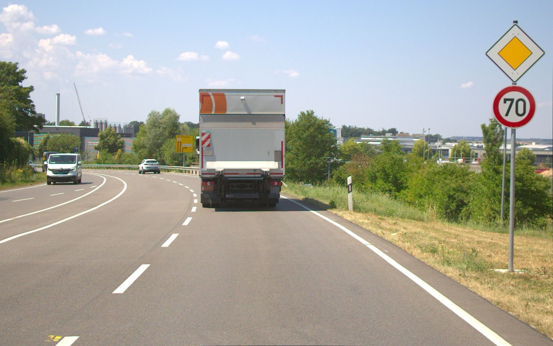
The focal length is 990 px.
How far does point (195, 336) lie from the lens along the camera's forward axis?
327 inches

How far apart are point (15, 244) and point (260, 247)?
4.45m

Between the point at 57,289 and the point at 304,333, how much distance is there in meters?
3.94

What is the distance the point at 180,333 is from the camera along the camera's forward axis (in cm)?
841

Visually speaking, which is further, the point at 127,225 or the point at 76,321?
the point at 127,225

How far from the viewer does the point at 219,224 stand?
22.2 m

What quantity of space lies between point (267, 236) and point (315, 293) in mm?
7740

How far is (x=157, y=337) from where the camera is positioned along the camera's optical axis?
8.16 meters

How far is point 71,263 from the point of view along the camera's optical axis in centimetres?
1410

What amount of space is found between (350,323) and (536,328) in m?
1.64

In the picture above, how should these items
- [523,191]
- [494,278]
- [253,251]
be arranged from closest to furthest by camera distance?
[494,278], [253,251], [523,191]

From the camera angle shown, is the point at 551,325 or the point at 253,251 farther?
the point at 253,251

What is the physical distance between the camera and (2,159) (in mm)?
74103

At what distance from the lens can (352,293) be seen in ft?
35.7

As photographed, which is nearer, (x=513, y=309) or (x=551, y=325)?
(x=551, y=325)

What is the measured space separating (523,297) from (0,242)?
1039cm

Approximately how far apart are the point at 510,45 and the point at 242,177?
1939 cm

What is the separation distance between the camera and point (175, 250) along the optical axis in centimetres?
1601

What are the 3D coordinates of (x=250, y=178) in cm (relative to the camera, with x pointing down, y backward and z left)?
(30, -3222, 78)

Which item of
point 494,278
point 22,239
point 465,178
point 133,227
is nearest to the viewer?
point 494,278

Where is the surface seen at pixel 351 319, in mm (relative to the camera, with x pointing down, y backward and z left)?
(1390, -9241, -722)

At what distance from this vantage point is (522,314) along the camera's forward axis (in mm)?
9510

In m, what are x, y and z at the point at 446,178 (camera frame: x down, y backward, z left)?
(0.56, -59.51, -10.36)
